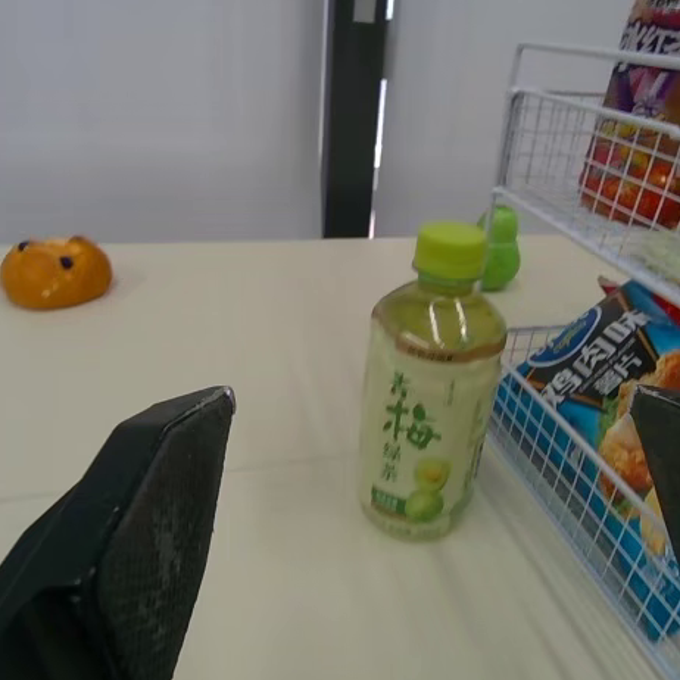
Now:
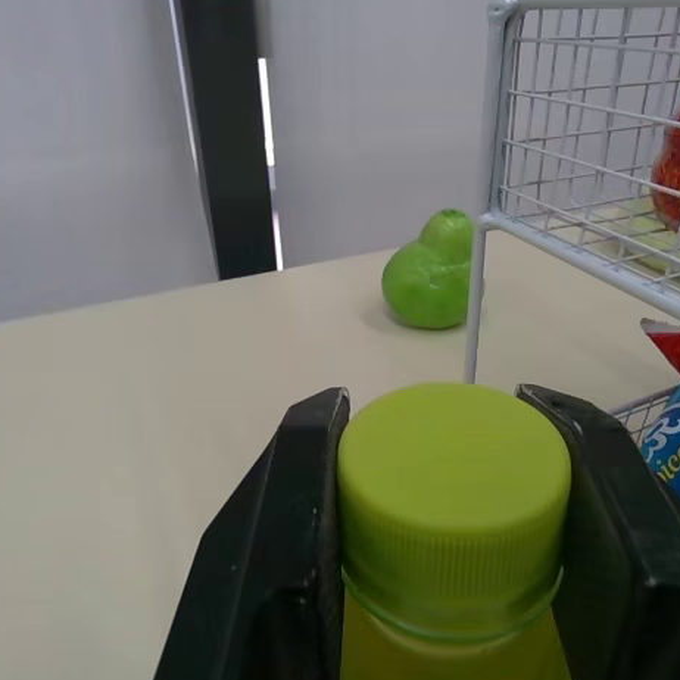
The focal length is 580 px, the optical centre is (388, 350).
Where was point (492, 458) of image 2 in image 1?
[456, 237]
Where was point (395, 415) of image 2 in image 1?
[430, 227]
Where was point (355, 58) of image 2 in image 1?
[453, 90]
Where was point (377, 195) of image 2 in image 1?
[455, 198]
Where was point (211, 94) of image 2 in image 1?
[341, 106]
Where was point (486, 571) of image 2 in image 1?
[447, 261]
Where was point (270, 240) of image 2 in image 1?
[366, 222]
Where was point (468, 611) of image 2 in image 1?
[441, 275]
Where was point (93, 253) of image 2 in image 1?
[236, 213]
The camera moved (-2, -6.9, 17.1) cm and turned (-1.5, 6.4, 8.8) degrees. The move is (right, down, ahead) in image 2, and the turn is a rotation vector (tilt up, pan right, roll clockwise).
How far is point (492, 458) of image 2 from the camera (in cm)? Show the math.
Same point in image 1: (456, 237)
Lens distortion: small
Corrected for the turn = (456, 237) rotated by (1.5, -6.4, -8.8) degrees = (372, 218)
Disparity in y = 218 - 458 = -240 px
Pixels from centre = 218 - 350 = -132 px
Depth = (focal length * move down - pixels from centre * move ahead) / disparity = (580 * (-6.9) - (-132) * 17.1) / (-240) = (-4002 - (-2257.2)) / (-240) = -1744.8 / (-240) = 7.3 cm
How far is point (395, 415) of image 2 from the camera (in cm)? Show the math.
Same point in image 1: (430, 227)
Lens distortion: small
Corrected for the turn = (430, 227) rotated by (1.5, -6.4, -8.8) degrees = (345, 211)
Disparity in y = 211 - 415 = -204 px
Pixels from centre = 211 - 350 = -139 px
Depth = (focal length * move down - pixels from centre * move ahead) / disparity = (580 * (-6.9) - (-139) * 17.1) / (-204) = (-4002 - (-2376.9)) / (-204) = -1625.1 / (-204) = 8.0 cm
